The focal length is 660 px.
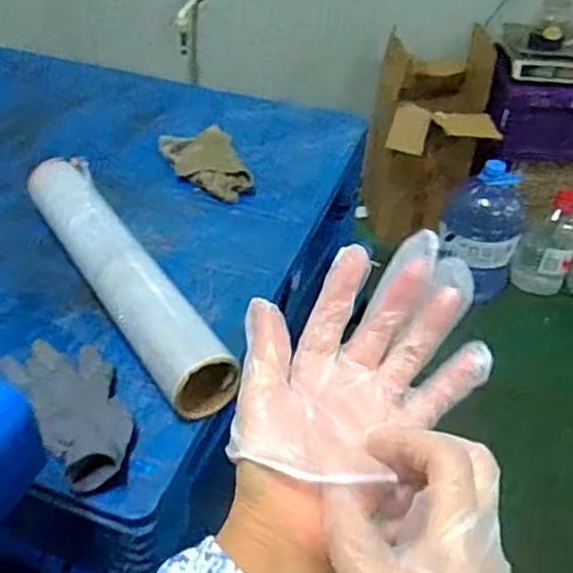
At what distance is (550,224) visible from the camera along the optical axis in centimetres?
230.4

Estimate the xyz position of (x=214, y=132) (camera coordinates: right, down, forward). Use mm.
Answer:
(-144, -305, 1303)

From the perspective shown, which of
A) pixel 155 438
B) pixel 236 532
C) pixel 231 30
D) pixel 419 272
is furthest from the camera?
pixel 231 30

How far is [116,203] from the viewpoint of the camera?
113.8 cm

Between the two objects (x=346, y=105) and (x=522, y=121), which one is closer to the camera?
(x=522, y=121)

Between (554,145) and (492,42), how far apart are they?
43.5cm

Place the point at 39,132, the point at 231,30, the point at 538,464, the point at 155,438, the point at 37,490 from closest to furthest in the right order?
the point at 37,490 → the point at 155,438 → the point at 39,132 → the point at 538,464 → the point at 231,30

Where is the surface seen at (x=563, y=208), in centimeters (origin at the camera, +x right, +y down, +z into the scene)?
(93.7, -26.7, 229.1)

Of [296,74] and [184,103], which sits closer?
[184,103]

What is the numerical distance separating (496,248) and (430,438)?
1.944 metres

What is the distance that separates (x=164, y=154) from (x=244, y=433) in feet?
3.289

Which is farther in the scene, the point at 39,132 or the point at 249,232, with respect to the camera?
the point at 39,132

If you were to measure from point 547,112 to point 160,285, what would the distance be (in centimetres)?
169.4

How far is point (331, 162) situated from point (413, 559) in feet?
3.600

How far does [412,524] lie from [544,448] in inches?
80.89

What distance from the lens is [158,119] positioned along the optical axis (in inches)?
54.94

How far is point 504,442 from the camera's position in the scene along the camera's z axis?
221.9cm

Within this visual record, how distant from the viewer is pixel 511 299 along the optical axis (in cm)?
230.8

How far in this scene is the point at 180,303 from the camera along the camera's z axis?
85.9cm

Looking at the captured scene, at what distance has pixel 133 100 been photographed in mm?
1437

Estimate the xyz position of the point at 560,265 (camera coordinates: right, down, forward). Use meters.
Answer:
(0.940, -0.072, 2.329)

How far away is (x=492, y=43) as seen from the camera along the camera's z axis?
7.506 feet

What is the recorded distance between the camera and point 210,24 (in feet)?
8.315
